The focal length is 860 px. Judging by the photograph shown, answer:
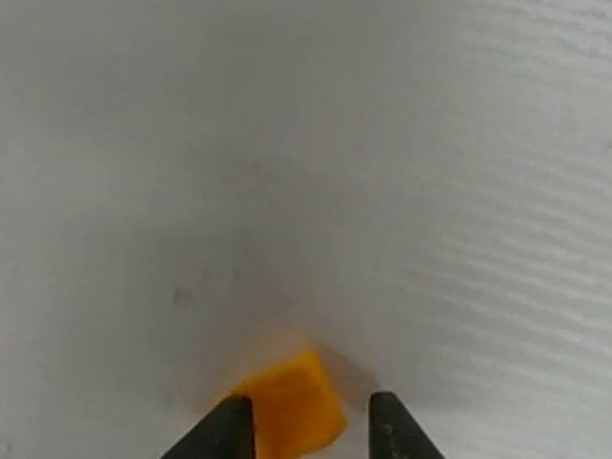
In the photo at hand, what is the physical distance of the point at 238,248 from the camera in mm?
150

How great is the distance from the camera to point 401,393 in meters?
0.15

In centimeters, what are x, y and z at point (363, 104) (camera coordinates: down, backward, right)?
(-2.0, -14.2, 0.9)

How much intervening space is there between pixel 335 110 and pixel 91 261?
0.05 meters

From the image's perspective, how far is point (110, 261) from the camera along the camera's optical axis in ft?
0.50

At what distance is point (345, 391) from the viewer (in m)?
0.15

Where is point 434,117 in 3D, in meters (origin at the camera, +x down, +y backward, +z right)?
(-0.018, -0.141, 0.021)

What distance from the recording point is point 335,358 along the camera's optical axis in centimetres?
15.3

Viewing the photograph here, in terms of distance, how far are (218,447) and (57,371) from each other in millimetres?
58

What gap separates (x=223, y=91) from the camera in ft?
0.47

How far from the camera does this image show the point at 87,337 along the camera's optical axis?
156 millimetres

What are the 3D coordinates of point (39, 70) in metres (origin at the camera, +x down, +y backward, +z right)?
(-0.026, -0.146, -0.044)

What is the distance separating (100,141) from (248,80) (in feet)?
0.09

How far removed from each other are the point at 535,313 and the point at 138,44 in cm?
8.1

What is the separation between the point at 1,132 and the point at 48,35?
0.061 ft

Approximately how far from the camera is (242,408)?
0.443 ft

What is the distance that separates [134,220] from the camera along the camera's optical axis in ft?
0.49

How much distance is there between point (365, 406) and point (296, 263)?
1.17 inches
